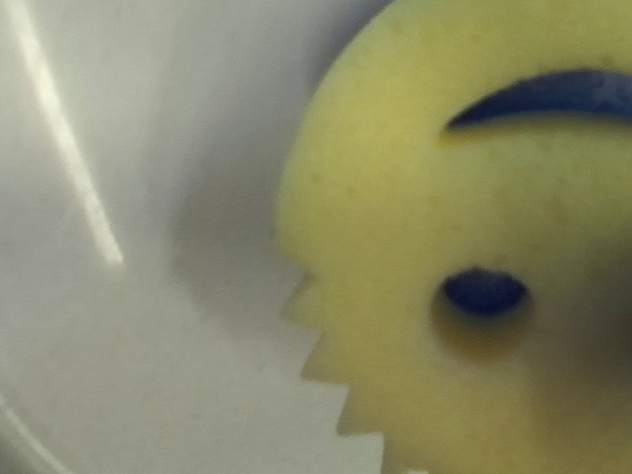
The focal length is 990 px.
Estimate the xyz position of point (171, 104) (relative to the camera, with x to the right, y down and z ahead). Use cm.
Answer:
(-2.6, -2.4, 18.2)

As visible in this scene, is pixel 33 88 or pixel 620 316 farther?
pixel 33 88

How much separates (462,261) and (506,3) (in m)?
0.04

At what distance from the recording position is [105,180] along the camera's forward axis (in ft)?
0.61

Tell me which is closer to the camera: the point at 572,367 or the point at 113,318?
the point at 572,367

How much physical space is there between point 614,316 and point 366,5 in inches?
2.81

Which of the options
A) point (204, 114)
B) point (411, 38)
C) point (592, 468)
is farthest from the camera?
point (204, 114)

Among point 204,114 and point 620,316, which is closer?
point 620,316

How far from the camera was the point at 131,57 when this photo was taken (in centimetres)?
17.8

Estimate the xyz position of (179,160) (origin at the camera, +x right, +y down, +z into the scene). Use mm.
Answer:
(-25, -14, 187)

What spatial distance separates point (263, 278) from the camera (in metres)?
0.20

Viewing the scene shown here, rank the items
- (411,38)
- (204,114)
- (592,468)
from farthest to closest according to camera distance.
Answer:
(204,114), (592,468), (411,38)

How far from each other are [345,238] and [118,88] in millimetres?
55

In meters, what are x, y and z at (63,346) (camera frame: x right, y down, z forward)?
(-0.050, 0.022, 0.200)

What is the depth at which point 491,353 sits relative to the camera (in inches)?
6.30

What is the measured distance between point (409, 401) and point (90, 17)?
0.09 metres

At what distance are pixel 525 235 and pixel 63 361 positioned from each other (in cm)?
10.1

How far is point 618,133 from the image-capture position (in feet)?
0.46

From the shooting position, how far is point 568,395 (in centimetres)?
15.9

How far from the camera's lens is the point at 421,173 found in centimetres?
14.8

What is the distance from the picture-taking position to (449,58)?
5.50 inches

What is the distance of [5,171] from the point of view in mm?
185
